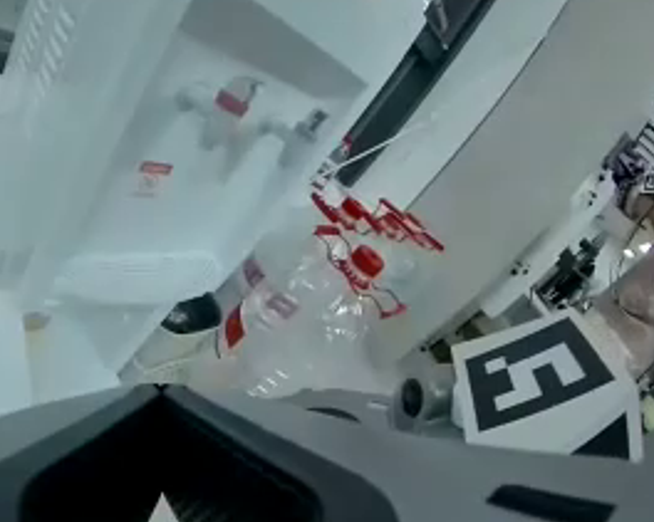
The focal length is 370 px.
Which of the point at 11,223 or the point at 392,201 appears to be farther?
the point at 392,201

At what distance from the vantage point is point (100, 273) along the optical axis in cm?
32.8

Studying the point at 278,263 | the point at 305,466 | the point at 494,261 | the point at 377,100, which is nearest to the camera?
the point at 305,466

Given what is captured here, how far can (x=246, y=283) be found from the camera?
1.00m

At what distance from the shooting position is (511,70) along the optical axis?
4.335 feet

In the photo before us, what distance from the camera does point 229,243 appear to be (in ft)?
1.59

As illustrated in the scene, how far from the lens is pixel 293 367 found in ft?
2.72

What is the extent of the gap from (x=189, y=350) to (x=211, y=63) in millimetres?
654

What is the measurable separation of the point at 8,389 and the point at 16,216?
0.17 meters

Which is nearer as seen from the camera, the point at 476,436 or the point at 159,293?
the point at 476,436

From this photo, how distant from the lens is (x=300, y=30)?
244 mm

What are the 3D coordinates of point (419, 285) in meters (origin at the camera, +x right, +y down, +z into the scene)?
(0.349, 0.094, 1.509)

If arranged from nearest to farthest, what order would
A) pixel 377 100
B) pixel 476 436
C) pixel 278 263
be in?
pixel 476 436 < pixel 278 263 < pixel 377 100

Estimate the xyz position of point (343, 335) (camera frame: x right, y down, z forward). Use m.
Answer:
(0.036, 0.152, 0.813)

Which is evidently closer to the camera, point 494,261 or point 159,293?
point 159,293

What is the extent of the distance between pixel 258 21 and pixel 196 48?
0.05 meters

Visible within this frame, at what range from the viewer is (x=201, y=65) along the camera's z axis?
24.8cm

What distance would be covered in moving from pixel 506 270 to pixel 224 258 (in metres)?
1.19

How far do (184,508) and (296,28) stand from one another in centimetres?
27.5

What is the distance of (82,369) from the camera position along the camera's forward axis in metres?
0.60

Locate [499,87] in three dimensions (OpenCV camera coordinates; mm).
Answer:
(665, -592, 1346)

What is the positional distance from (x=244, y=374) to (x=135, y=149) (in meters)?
0.69

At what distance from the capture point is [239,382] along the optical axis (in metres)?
0.87
